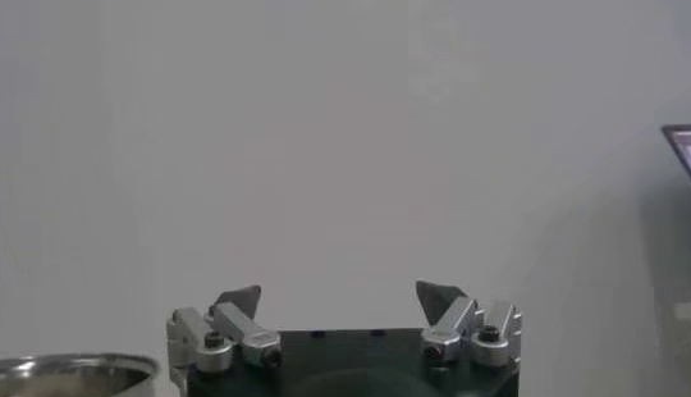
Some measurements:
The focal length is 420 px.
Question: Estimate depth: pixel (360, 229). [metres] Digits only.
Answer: 0.626

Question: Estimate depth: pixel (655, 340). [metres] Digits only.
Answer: 0.604

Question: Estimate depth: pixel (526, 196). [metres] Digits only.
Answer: 0.627

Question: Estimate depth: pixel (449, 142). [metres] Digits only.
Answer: 0.634

